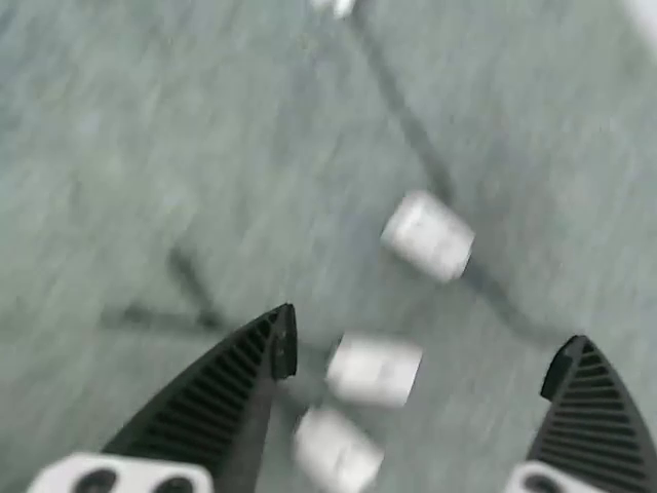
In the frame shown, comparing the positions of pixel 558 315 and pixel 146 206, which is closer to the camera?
pixel 146 206

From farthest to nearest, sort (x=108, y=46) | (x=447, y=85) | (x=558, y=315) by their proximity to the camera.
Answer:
(x=558, y=315), (x=447, y=85), (x=108, y=46)

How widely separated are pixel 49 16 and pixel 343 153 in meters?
0.163

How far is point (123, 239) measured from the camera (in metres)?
0.245

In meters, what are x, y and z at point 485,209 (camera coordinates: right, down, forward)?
(0.099, -0.026, 0.314)

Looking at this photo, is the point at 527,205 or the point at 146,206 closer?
the point at 146,206

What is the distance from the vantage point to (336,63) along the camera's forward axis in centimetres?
27.3

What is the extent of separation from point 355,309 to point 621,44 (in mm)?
272

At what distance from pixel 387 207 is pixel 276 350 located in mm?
189

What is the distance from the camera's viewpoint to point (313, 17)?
0.266 metres

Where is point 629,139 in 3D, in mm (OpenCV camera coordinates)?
(218, -81, 348)

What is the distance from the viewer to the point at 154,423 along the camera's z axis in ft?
0.279

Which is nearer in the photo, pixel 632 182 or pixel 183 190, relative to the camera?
pixel 183 190

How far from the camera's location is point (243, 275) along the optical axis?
0.875ft

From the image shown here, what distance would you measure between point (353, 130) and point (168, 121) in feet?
0.344

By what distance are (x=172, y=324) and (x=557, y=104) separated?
292 millimetres

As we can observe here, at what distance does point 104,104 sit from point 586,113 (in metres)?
0.314

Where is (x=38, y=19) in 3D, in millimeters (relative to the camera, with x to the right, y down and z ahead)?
(-145, -110, 222)

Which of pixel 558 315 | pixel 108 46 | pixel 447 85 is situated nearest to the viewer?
pixel 108 46

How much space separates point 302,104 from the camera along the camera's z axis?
26.8 cm

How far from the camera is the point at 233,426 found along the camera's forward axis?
0.287 ft

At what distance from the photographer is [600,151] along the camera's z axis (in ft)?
1.117

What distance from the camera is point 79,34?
229mm
